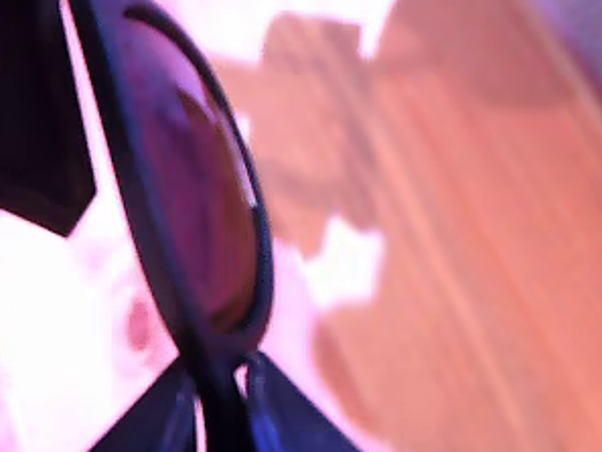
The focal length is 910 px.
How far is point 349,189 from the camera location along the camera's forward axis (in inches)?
9.68

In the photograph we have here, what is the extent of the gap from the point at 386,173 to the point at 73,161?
0.104m

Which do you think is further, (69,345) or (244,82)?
(69,345)

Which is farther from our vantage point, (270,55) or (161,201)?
(270,55)

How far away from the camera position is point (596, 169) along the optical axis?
211mm

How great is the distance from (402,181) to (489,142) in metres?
0.024

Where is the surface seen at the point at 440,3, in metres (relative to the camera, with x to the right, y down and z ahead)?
(0.034, -0.055, 0.230)

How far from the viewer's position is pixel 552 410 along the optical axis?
21.8cm

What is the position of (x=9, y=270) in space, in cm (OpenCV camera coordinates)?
(-10.6, 1.7, 32.5)

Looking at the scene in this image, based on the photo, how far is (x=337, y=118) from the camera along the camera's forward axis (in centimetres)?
24.7

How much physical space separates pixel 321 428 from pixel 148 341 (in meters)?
0.187

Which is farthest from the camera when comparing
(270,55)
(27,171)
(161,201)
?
(270,55)

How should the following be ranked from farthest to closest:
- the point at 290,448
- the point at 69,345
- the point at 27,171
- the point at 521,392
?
the point at 69,345, the point at 521,392, the point at 27,171, the point at 290,448

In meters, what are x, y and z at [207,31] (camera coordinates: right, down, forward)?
(-0.028, -0.058, 0.271)

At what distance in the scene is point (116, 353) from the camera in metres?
0.295

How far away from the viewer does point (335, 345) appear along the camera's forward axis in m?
0.249

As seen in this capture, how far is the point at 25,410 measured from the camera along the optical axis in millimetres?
321

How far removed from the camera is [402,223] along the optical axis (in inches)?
9.34

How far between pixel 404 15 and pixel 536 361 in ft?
0.296

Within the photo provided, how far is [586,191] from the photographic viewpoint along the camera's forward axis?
213 mm

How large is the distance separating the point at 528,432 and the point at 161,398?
130mm

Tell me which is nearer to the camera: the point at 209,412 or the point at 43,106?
the point at 209,412

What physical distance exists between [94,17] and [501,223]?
0.423 ft
